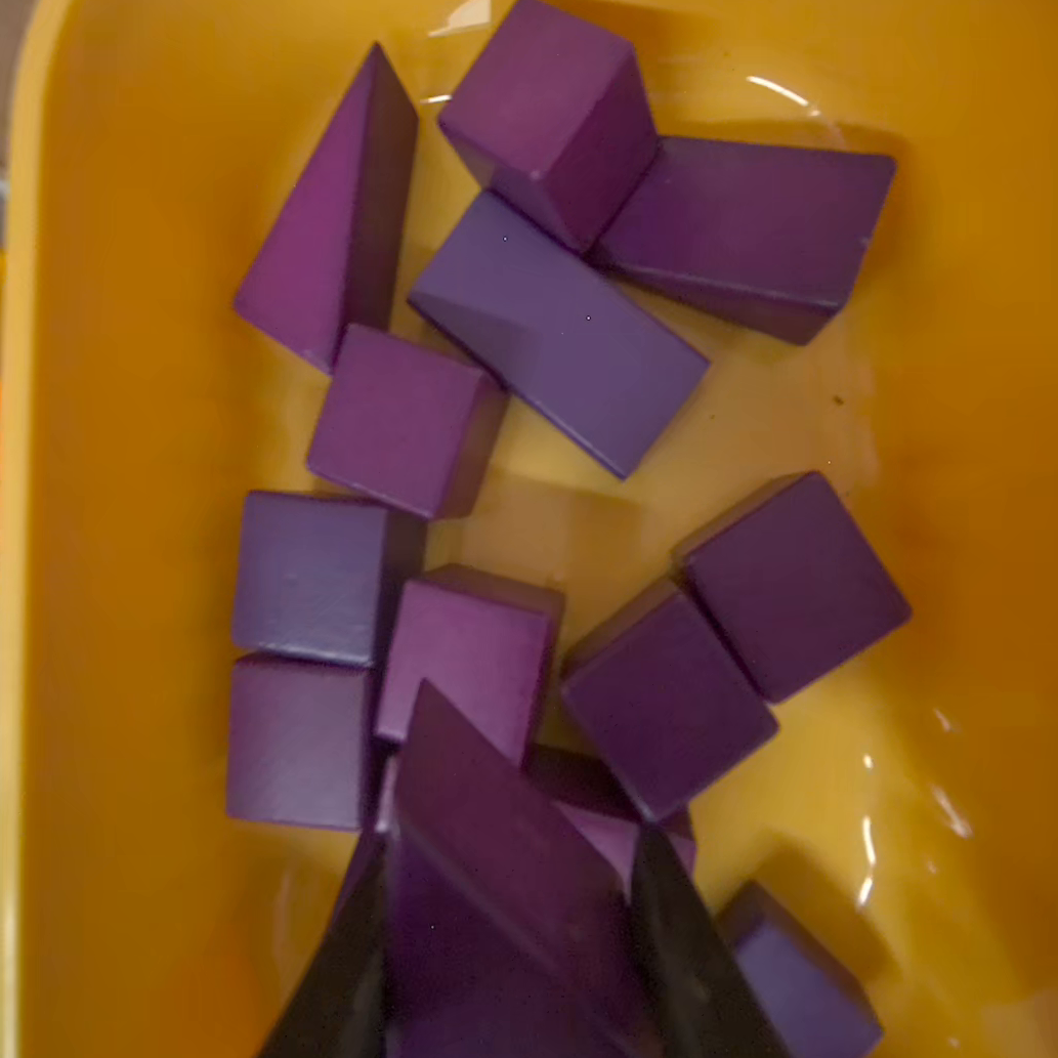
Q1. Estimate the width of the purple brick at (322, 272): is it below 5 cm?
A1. Yes

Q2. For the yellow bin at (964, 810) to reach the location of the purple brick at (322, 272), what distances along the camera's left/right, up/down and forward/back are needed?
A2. Left by 11.8 cm; up by 9.3 cm; forward by 1.7 cm

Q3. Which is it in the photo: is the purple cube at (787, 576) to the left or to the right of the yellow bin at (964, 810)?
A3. Left

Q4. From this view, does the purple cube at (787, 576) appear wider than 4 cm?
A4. No

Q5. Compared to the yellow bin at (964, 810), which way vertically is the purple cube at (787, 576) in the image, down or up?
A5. Up

